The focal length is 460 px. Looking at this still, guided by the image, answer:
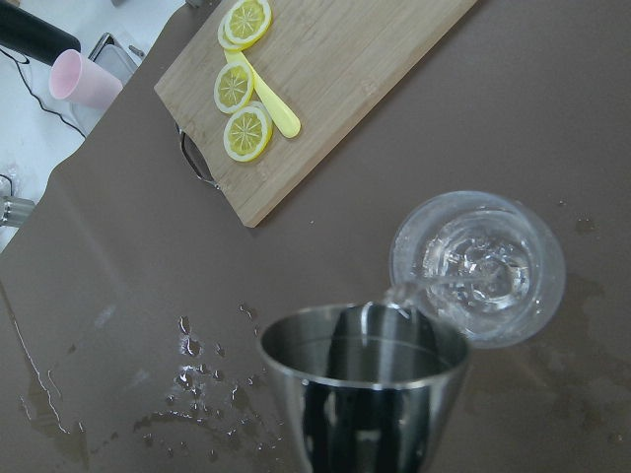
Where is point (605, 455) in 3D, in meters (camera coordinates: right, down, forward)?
(0.203, 0.152, 0.319)

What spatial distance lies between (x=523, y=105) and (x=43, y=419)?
698 mm

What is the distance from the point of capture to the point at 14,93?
0.972 meters

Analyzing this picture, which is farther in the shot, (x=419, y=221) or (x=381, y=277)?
(x=381, y=277)

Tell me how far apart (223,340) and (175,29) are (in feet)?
1.290

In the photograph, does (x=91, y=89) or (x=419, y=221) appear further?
(x=91, y=89)

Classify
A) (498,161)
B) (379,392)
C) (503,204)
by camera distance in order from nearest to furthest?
(379,392) → (503,204) → (498,161)

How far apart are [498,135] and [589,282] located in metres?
0.135

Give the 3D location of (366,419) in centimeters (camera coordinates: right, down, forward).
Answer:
(1.9, 6.9, 17.5)

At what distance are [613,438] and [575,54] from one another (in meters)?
0.287

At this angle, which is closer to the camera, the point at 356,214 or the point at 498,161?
the point at 498,161

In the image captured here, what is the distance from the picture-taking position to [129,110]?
61.2cm

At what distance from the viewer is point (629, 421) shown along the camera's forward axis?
0.315 m

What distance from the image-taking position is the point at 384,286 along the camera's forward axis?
41.3 centimetres

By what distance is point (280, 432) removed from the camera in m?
0.447

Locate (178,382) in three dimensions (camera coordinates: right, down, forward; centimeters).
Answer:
(-15.5, 16.2, 51.7)

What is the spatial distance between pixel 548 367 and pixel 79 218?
23.54 inches

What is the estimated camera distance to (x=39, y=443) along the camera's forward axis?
0.627 metres

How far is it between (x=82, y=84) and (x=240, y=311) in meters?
0.426

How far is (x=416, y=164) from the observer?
411mm

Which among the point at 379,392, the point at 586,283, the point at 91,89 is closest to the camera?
the point at 379,392

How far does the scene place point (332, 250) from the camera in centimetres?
44.2

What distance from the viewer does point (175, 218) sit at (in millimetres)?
550
